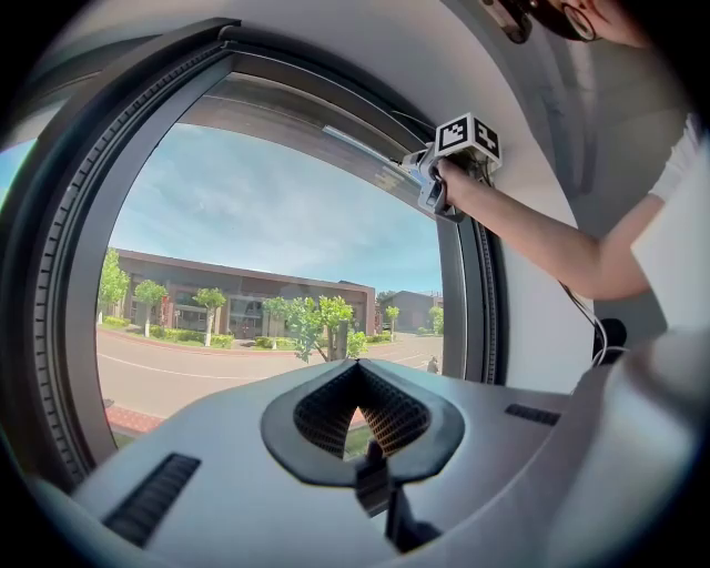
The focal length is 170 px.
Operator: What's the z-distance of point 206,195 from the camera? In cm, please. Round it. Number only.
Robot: 28
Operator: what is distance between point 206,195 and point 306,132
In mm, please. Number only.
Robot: 296
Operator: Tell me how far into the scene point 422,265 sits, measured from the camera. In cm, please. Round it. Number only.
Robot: 54
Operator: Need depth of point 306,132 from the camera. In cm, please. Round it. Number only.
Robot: 35
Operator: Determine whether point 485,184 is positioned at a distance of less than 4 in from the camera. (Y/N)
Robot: N.
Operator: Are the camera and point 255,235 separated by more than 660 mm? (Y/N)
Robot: N.
